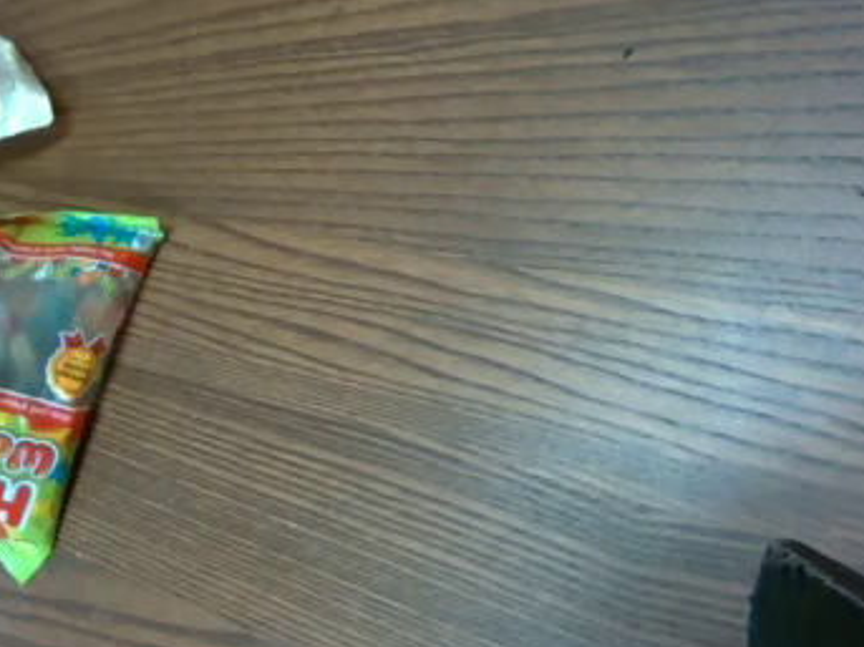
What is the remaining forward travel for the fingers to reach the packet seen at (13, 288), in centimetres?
25.7 cm in the pointing direction.
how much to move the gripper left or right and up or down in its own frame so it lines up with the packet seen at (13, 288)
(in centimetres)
The gripper should go 15.2 cm to the left and 8.2 cm down.
